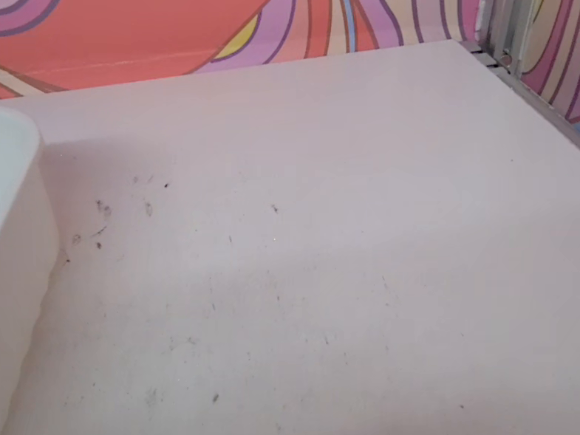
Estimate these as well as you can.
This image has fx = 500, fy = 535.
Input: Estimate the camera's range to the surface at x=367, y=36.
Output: About 18.3 in.
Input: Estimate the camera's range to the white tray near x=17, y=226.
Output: About 8.1 in.
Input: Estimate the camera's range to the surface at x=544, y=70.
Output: About 17.5 in.
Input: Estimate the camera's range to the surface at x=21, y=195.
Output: About 8.2 in.
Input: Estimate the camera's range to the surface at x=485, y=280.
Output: About 9.6 in.
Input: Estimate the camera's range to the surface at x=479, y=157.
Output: About 12.4 in.
